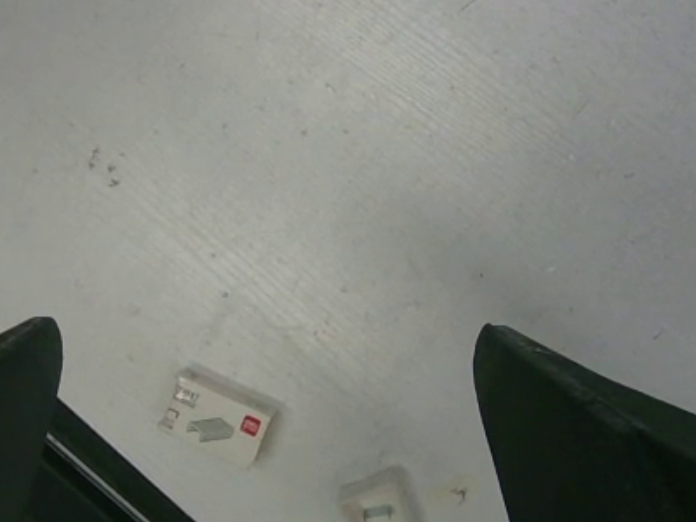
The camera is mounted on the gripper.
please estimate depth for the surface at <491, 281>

32 centimeters

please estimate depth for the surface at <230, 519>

35 centimeters

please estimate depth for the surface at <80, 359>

36 centimeters

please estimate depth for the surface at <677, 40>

30 centimeters

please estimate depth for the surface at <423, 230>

32 centimeters

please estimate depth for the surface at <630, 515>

9 centimeters

